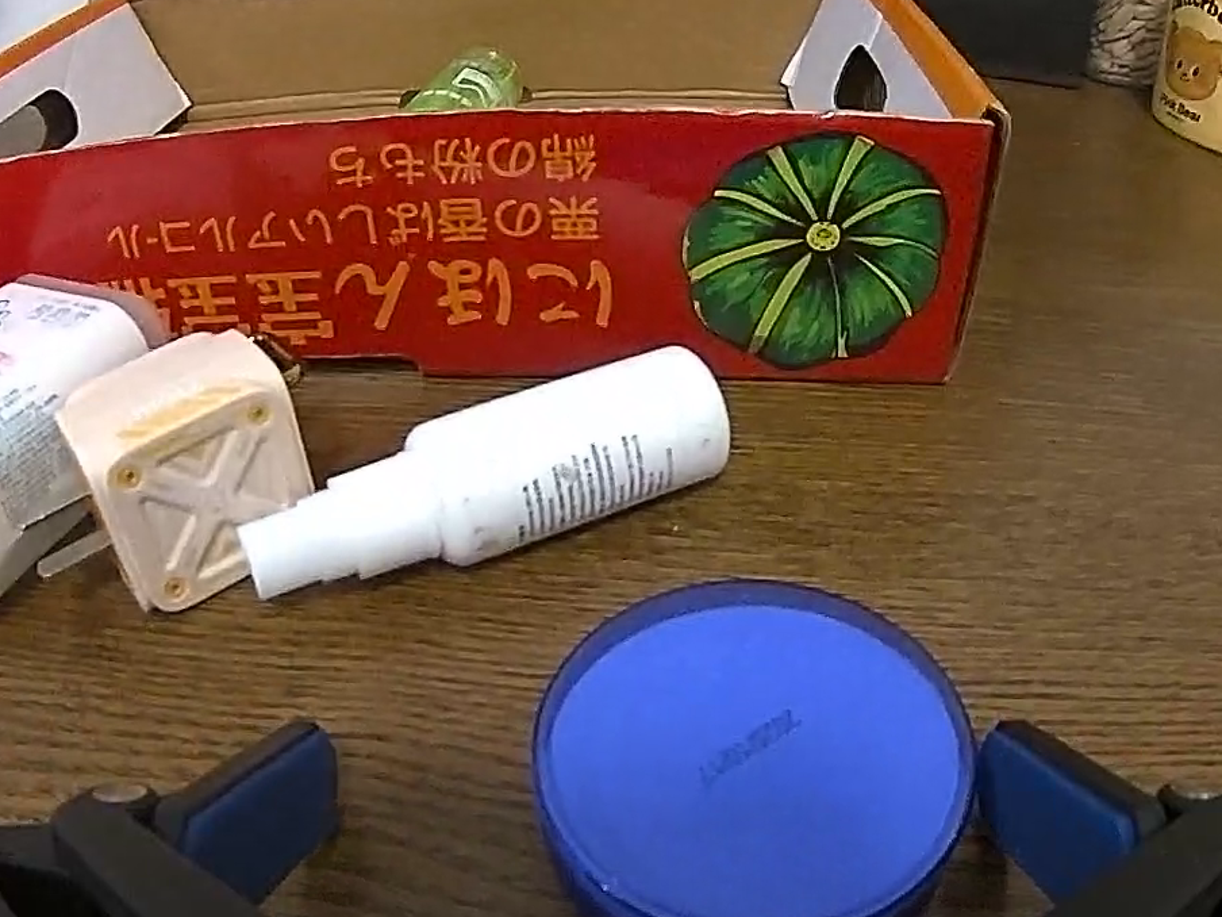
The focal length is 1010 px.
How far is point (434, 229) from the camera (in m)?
0.22
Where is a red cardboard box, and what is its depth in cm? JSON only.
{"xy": [423, 244], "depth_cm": 22.3}
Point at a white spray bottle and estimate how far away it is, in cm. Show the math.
Position in the image: (515, 474)
Endpoints: (246, 561), (725, 401)
Apparent size = √((725 - 246)² + (561 - 401)²) = 505 px
Physical size ≈ 9.8 cm
Depth = focal length × physical size / apparent size = 1010 × 9.8 / 505 = 19.6 cm
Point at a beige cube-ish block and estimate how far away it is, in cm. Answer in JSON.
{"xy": [187, 474], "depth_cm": 17.4}
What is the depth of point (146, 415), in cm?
17.0
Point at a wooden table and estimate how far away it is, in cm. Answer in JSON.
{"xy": [1138, 421], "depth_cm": 23.9}
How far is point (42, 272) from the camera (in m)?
0.22
